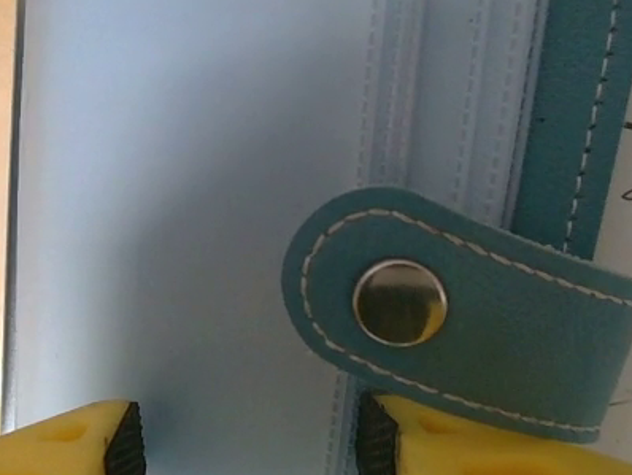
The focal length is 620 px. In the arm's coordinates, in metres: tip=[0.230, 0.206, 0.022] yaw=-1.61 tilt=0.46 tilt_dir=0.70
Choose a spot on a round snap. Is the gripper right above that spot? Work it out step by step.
Round snap: pixel (400, 301)
Spot straight below the gripper: (252, 426)
Offset right in the picture ≈ 0.023 m
Offset up in the picture ≈ 0.025 m
Picture right, in the arm's axes = (cos(yaw), sin(yaw)) = (cos(-1.61), sin(-1.61)) = (-0.039, -0.999)
Picture up, in the arm's axes = (-sin(yaw), cos(yaw)) = (0.999, -0.039)
Move = offset right × picture right + offset up × picture up = 0.023 × (-0.039, -0.999) + 0.025 × (0.999, -0.039) = (0.024, -0.024) m
Goal = tip + move = (0.230, 0.206) + (0.024, -0.024) = (0.254, 0.182) m
Length of the move = √(0.024² + (-0.024)²) = 0.034 m
Lined up (within 0.02 m)? 0.034 ≥ 0.02, so no
